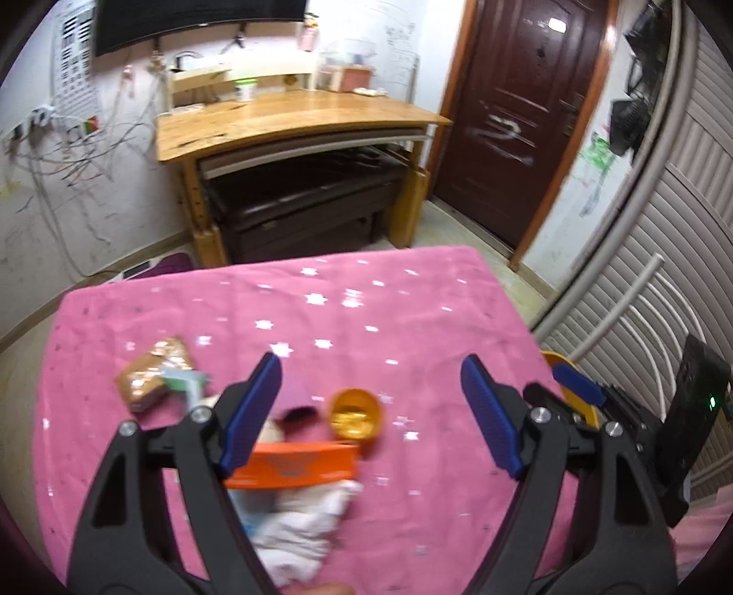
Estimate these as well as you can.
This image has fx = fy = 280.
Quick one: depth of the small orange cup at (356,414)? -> The camera sees the small orange cup at (356,414) at a depth of 200 millimeters.
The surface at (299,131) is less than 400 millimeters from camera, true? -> No
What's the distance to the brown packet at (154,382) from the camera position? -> The z-distance from the camera to the brown packet at (154,382) is 168 millimeters.
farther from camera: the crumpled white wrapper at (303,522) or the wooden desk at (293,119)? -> Of the crumpled white wrapper at (303,522) and the wooden desk at (293,119), the one sitting further away is the wooden desk.
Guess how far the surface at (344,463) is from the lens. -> The estimated depth of the surface at (344,463) from the camera is 159 millimeters.
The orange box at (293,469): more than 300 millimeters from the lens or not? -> No
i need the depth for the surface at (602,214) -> The z-distance from the camera to the surface at (602,214) is 1034 millimeters.
